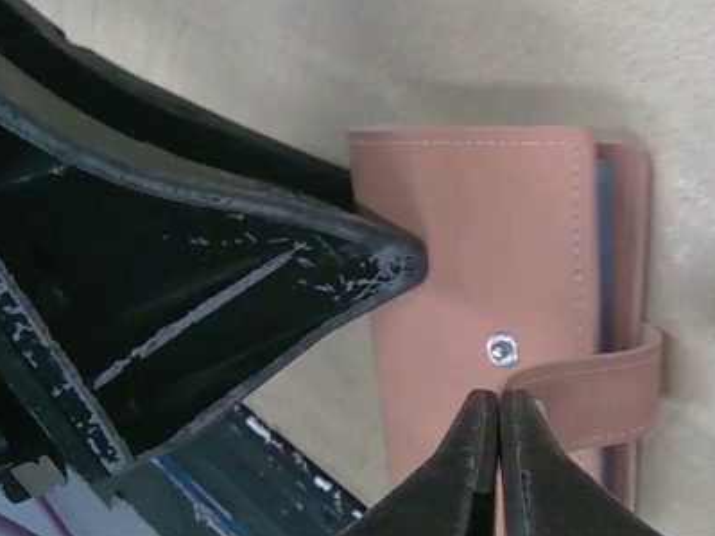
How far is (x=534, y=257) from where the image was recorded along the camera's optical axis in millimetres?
168

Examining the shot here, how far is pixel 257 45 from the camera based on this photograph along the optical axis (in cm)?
24.3

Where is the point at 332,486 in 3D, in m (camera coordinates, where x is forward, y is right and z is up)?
(0.282, -0.009, -0.079)

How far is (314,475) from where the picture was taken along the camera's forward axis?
0.946 feet

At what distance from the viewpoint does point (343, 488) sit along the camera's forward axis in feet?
0.916

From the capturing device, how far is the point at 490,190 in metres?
0.172

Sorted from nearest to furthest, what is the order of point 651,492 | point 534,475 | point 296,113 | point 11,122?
point 534,475
point 11,122
point 651,492
point 296,113

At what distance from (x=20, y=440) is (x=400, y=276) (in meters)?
0.084

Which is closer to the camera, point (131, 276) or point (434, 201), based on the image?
point (131, 276)

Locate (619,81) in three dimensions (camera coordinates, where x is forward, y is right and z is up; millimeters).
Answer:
(161, 55, 40)

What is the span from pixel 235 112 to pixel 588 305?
14.3 cm

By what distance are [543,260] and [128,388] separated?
0.295 ft

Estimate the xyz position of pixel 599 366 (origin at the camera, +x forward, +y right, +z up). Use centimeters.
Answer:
(15.6, 5.0, -2.0)

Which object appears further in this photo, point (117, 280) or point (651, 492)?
point (651, 492)

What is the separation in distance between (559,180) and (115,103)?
0.098 m

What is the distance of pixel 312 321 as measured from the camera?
18.5 cm

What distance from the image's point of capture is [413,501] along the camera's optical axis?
0.089m

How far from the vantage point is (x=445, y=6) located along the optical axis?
0.189 meters

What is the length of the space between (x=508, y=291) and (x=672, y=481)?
0.207 feet

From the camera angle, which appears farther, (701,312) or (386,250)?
(386,250)

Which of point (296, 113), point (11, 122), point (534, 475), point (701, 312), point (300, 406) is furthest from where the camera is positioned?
point (300, 406)

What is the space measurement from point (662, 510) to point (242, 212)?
0.123 m

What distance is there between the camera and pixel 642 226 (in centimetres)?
16.3
